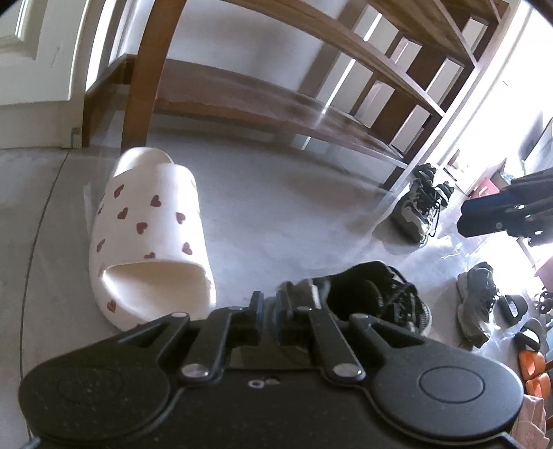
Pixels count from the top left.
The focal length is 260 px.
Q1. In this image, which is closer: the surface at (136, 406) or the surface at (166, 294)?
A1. The surface at (136, 406).

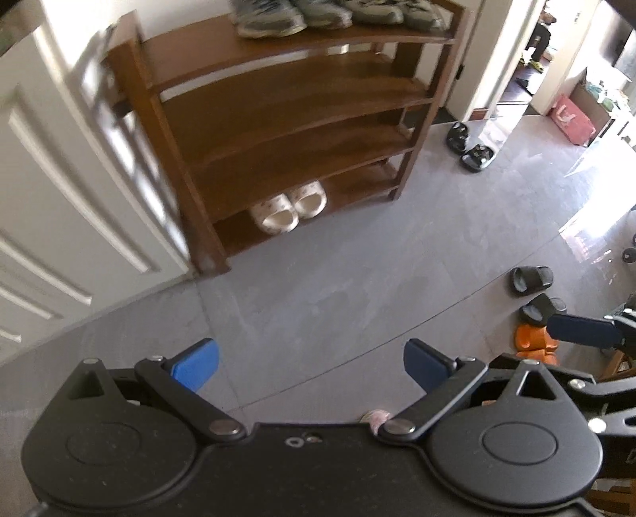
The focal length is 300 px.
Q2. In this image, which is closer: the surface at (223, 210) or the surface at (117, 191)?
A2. The surface at (117, 191).

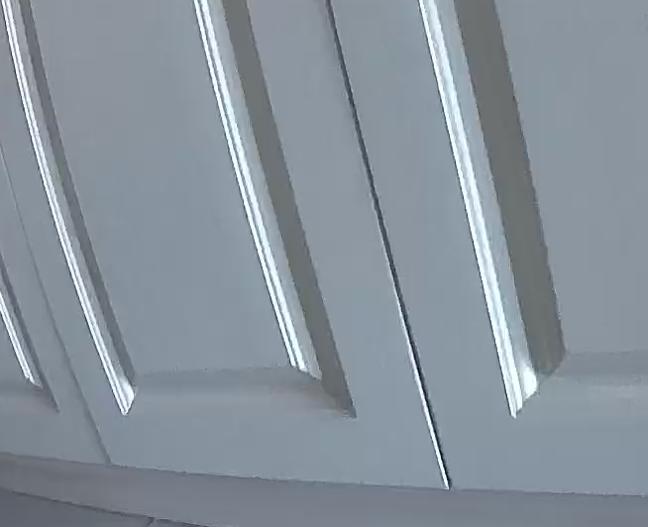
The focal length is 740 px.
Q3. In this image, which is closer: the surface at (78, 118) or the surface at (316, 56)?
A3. The surface at (316, 56).

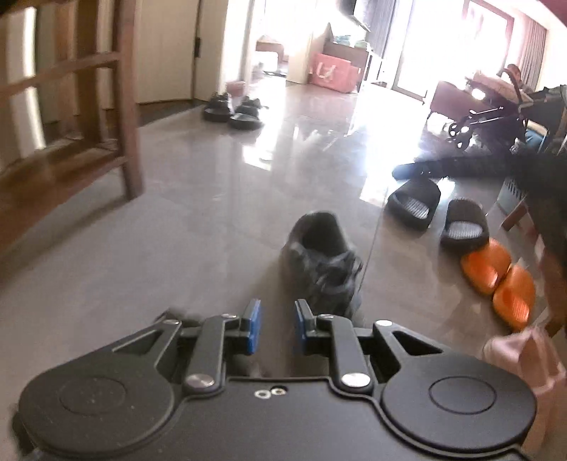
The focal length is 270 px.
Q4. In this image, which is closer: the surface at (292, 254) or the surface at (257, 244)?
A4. The surface at (292, 254).

